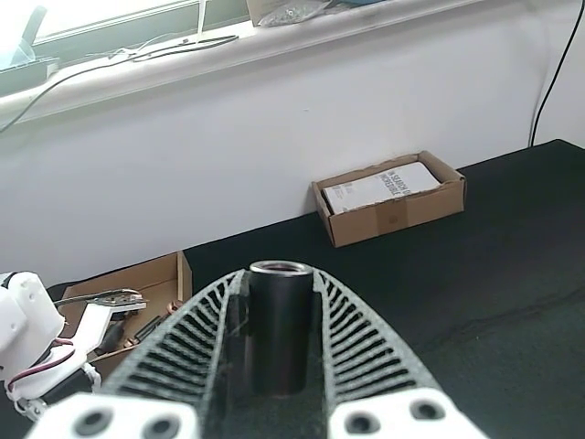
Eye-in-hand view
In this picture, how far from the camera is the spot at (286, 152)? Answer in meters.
0.582 m from the camera.

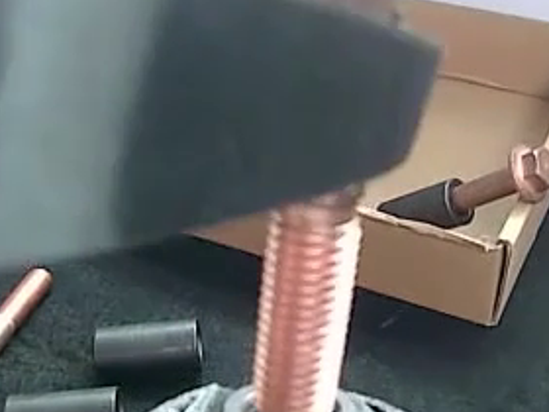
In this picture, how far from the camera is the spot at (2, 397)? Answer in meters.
0.288 m from the camera.

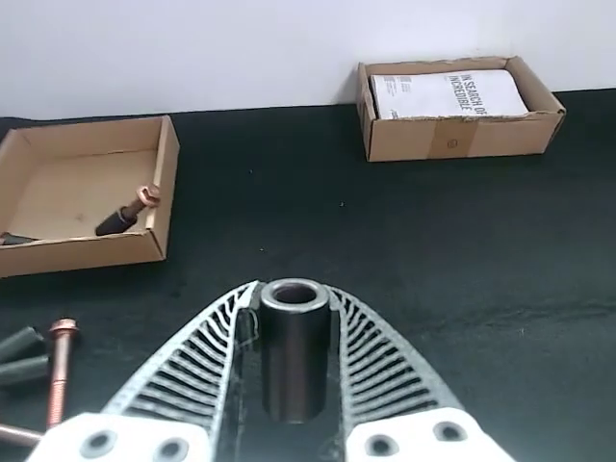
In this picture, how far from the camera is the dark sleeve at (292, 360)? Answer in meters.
0.118 m from the camera.

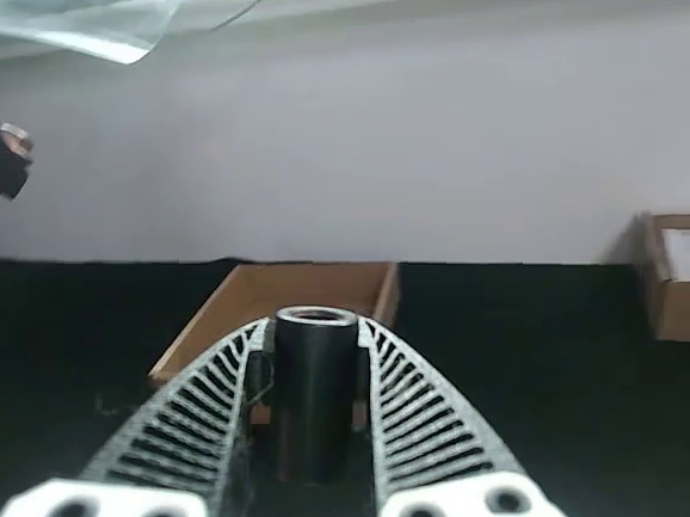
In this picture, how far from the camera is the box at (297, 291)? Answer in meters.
0.493 m from the camera.

